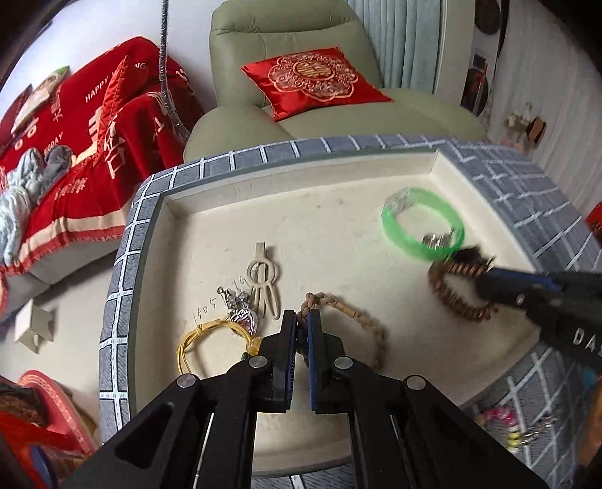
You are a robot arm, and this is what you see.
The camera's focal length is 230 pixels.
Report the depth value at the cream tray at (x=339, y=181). Maybe 21.5 cm.
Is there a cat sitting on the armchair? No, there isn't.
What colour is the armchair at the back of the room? Pale olive green
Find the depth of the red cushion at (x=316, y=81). Around 59.0 cm.
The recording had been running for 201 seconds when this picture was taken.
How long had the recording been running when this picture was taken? 201 seconds
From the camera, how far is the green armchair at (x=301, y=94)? Roughly 58.0 cm.
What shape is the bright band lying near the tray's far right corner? It is a round ring.
